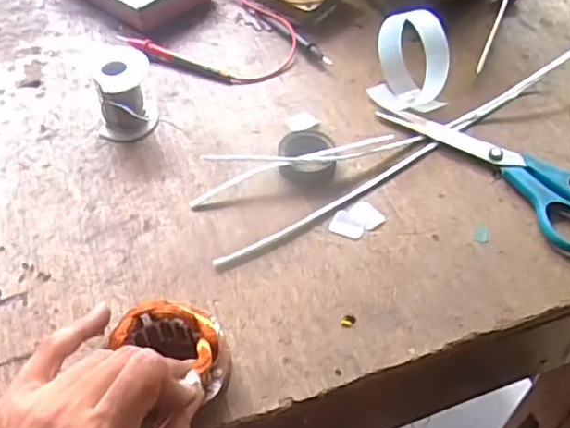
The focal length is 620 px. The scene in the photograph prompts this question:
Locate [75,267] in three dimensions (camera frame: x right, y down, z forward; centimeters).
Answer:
(-14.9, 3.8, 44.5)

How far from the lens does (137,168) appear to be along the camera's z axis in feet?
1.66

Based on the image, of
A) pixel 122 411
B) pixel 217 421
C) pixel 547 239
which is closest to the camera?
pixel 122 411

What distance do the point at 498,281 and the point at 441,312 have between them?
5.2 cm

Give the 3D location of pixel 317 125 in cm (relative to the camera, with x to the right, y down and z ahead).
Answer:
(2.9, -7.7, 54.1)

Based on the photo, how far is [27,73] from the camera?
0.58 meters

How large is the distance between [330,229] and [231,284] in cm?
8.7

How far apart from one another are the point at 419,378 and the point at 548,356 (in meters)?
0.14

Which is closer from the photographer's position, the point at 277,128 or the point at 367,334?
the point at 367,334

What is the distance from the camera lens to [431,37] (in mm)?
499

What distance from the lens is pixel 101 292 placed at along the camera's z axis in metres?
0.43

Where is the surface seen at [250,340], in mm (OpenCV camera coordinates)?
(-23, 83, 409)

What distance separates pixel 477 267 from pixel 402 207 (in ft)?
0.24

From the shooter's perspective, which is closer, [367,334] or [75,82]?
[367,334]

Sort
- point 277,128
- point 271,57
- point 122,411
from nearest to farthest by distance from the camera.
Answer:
point 122,411
point 277,128
point 271,57

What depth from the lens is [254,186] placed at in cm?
49.6

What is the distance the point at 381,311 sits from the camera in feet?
1.39

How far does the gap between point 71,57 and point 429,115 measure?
13.45 inches

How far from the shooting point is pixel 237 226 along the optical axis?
1.549 ft

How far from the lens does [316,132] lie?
1.714 ft

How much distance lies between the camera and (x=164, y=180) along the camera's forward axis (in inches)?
19.67

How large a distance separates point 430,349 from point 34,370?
24.0cm
